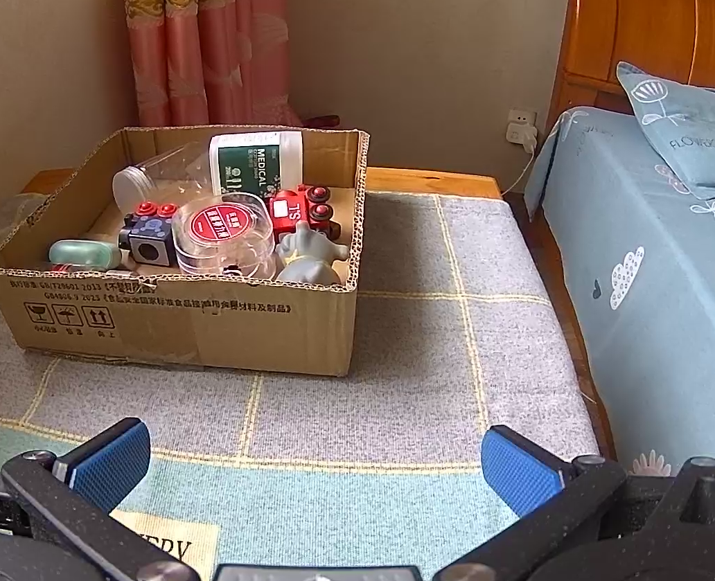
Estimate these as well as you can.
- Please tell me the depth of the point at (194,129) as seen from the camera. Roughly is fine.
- 483 millimetres
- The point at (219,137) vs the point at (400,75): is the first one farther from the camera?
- no
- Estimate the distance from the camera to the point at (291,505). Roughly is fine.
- 271 millimetres
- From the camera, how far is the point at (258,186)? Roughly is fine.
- 462 millimetres
